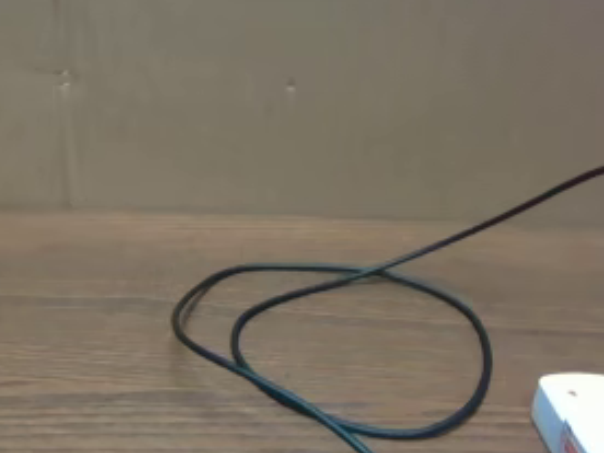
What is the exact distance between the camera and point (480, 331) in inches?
19.14

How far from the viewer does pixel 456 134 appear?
0.617 meters

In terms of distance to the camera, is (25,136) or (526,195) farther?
(526,195)

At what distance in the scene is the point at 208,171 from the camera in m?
0.619

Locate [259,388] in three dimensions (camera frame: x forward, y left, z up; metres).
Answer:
(0.411, 0.026, -0.093)

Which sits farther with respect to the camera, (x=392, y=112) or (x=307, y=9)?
(x=392, y=112)

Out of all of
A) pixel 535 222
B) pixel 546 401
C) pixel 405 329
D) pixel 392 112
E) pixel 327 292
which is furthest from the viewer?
pixel 535 222

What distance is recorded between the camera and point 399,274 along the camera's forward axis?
0.549 m

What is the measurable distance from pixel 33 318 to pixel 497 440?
292 mm

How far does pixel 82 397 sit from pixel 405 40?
0.373m

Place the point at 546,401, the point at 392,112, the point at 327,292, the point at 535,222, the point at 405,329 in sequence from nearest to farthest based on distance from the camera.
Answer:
the point at 546,401 < the point at 405,329 < the point at 327,292 < the point at 392,112 < the point at 535,222

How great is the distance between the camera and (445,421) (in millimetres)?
396

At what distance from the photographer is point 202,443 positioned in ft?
1.199

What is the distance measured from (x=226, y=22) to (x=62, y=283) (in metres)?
0.244

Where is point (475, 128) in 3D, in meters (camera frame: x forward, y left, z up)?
(0.615, -0.137, 0.080)

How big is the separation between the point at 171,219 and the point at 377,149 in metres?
0.185

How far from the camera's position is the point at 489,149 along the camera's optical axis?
0.624 m

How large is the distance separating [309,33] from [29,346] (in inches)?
12.82

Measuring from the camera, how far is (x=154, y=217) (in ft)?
2.021

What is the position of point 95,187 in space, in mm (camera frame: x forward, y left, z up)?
(620, 186, 36)

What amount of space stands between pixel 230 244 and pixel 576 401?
0.937 feet

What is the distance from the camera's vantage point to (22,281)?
1.648ft
